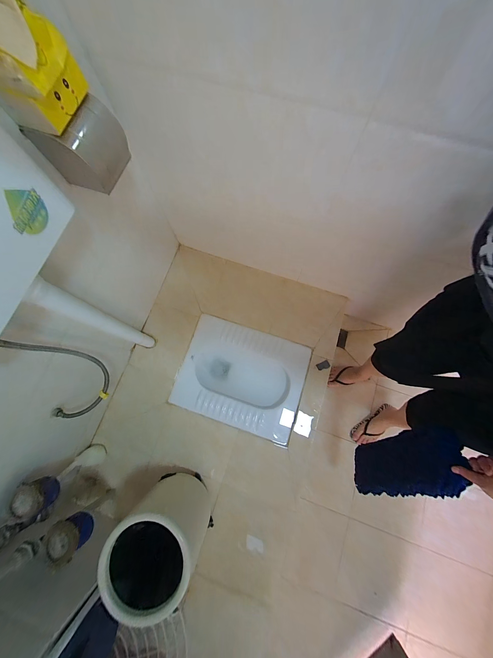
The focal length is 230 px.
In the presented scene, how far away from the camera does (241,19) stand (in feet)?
1.153

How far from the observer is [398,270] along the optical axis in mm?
796

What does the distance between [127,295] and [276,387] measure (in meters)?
0.769

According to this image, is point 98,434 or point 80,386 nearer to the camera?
point 80,386

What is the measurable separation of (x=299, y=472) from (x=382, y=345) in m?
0.644

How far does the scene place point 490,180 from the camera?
17.78 inches

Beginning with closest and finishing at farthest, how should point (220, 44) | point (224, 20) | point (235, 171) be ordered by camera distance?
point (224, 20) < point (220, 44) < point (235, 171)

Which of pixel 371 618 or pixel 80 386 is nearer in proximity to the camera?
pixel 80 386

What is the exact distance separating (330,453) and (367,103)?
121.0 cm

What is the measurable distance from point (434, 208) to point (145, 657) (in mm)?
1640

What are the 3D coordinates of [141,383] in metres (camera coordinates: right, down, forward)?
(-0.465, 0.238, 1.018)

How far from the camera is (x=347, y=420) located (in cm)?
116.1

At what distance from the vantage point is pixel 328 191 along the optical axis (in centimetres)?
60.9

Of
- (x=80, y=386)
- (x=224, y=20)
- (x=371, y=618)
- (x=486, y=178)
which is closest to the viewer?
(x=224, y=20)

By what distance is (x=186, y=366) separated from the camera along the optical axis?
1.060 m

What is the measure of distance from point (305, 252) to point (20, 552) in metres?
1.211

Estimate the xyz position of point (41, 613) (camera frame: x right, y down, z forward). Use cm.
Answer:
(-54.1, 75.1, 60.8)

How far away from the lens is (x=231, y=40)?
1.261 ft

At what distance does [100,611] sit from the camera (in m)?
0.697

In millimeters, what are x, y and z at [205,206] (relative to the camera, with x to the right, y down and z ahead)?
(-153, -459, 865)

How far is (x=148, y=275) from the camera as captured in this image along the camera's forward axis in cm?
105.4

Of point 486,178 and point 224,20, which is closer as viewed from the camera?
point 224,20

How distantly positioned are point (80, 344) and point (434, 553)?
1.641 meters
